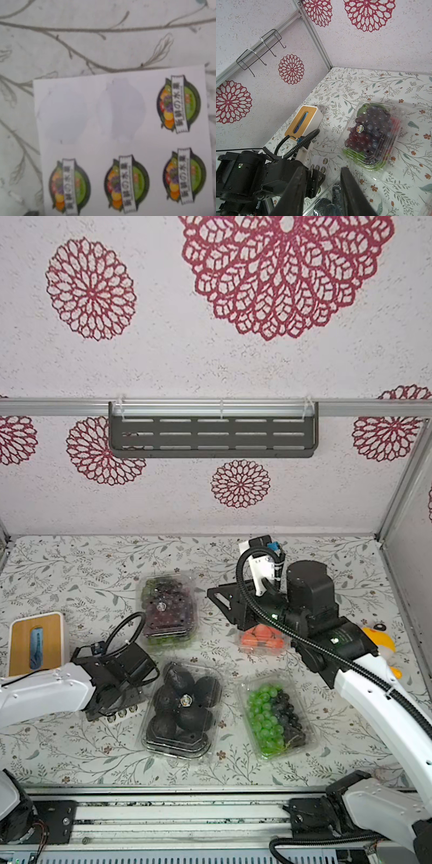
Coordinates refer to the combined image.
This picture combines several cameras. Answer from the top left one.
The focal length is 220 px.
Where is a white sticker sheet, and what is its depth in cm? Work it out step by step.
Location: (122, 168)
Opposite edges: (44, 195), (212, 180)
Size in pixels = √((212 - 44)² + (195 - 180)²) = 169 px
Physical size ≈ 7.2 cm
Distance = focal length · physical size / size in pixels = 220 · 7.2 / 169 = 9.4 cm
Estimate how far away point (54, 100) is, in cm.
9.3
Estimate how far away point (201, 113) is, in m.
0.09
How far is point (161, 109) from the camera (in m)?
0.09
